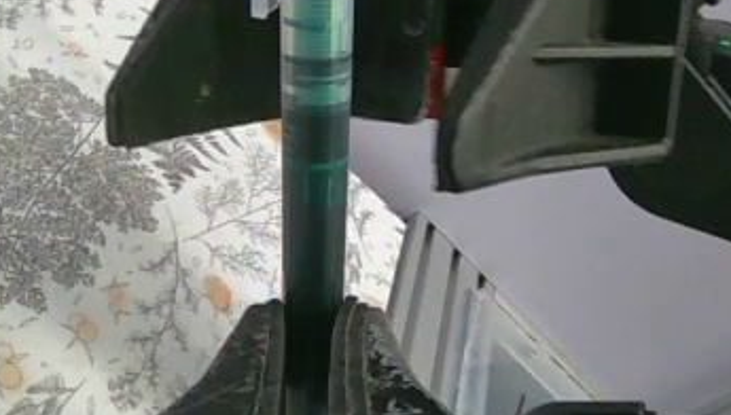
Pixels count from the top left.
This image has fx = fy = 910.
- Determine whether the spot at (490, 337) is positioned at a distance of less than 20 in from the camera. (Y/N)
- N
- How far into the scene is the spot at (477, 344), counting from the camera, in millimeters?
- 653 mm
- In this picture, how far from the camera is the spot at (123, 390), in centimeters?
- 40.3 cm
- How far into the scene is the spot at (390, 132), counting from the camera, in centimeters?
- 67.0 cm
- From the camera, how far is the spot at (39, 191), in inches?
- 16.9 in
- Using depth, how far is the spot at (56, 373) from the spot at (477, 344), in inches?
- 13.6 in
